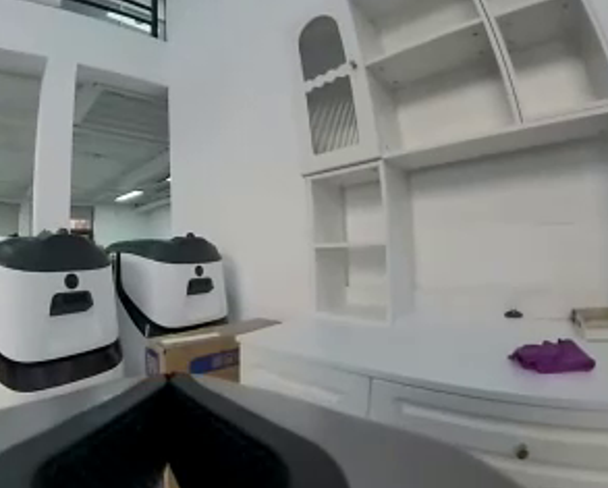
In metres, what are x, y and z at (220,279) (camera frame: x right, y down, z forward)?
(-0.399, 0.179, 1.513)

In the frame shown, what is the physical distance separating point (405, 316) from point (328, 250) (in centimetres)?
34.9

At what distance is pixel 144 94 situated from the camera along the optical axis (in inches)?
83.87

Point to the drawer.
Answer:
(538, 443)

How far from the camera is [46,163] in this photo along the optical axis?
1.368m

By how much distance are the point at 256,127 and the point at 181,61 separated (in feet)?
3.400

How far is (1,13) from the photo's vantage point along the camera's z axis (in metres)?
1.002

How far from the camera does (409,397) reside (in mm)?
589

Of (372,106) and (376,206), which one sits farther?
(376,206)

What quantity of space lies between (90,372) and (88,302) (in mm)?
249

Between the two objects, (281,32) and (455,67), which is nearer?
(455,67)

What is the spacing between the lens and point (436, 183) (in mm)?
1122

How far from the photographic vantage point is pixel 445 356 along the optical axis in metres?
0.701

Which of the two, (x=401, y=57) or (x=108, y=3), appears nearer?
(x=401, y=57)

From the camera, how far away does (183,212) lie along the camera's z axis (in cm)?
196.9

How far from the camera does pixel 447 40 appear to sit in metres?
0.863

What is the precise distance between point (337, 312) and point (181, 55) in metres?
2.070

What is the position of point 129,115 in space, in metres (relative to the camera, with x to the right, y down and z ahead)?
(-1.723, -1.358, 2.719)
